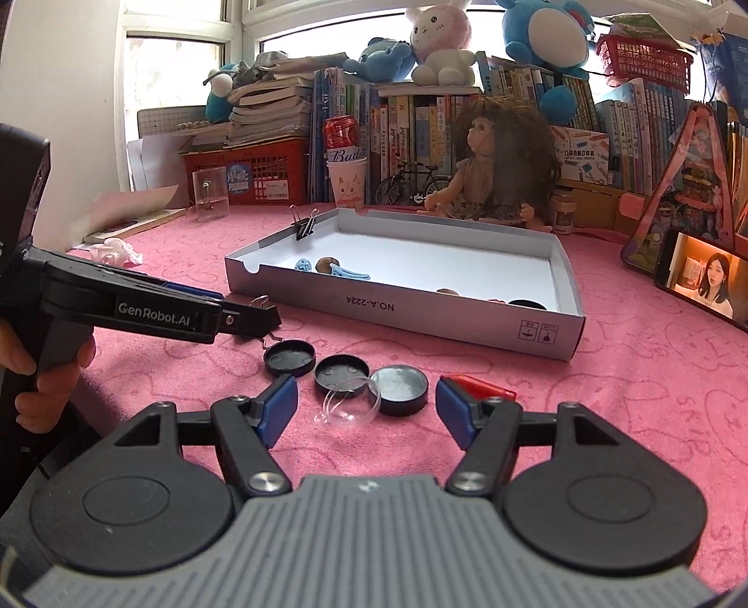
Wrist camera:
Suppose a leash fixed at the camera lets a toy go as far as the black cap at (403, 385) at most. Could the toy get to the doll? -> No.
If depth keying removed only the more distant of the black binder clip and the black cap at (403, 385), would the black cap at (403, 385) disappear from the picture? -> No.
From the camera's view, a person staring at the black binder clip hears 'look at the doll'. Which way do they turn, left or right? -> Right.
Which direction, left or right as seen by the camera, moves the doll horizontally farther from the black binder clip? -> Right.
If a horizontal line swept down the image from its top edge, which would it touch first, the black cap at (403, 385) or the black binder clip? -> The black binder clip.
